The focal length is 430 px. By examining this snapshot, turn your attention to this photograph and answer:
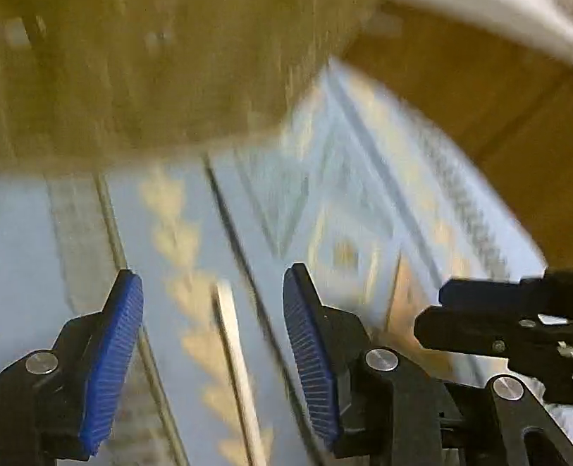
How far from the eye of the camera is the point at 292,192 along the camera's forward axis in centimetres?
26.1

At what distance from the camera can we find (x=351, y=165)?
0.968ft

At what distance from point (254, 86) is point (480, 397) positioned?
0.176 meters

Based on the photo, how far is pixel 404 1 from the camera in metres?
0.390

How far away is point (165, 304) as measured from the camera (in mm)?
196

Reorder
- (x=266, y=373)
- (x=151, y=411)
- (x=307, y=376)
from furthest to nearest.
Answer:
(x=266, y=373), (x=151, y=411), (x=307, y=376)

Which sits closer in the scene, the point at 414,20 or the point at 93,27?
the point at 93,27

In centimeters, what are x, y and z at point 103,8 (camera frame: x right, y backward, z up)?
(-6.2, -12.5, 7.7)

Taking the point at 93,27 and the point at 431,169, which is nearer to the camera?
the point at 93,27

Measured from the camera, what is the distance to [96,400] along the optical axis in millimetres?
73

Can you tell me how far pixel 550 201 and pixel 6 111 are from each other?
107.7 centimetres

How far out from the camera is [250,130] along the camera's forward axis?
0.246 m

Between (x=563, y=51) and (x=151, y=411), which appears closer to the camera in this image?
(x=151, y=411)

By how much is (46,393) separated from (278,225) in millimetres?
183

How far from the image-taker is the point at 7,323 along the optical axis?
157 mm

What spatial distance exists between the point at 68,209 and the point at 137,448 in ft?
0.387

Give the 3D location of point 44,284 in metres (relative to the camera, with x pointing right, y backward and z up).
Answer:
(-0.107, -0.173, -0.026)

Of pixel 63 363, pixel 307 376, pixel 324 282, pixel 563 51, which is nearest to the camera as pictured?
pixel 63 363

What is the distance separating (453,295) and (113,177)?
18.5cm

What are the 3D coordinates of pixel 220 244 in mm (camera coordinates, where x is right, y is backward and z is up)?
(-34, -224, -6)

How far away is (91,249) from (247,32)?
0.123 m

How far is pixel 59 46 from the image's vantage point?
0.433 feet

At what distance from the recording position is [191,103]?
196 millimetres
